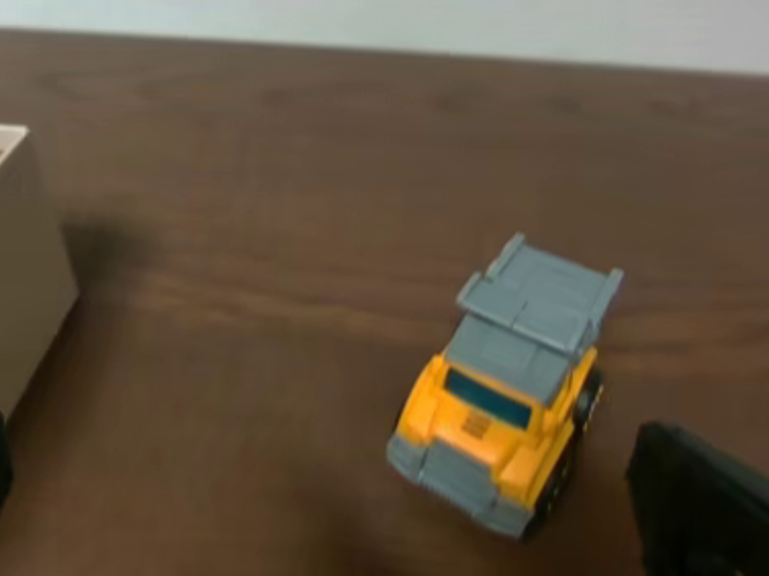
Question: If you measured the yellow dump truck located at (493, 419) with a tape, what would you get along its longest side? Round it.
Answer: approx. 4 in

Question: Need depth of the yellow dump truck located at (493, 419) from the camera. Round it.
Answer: approx. 9 in

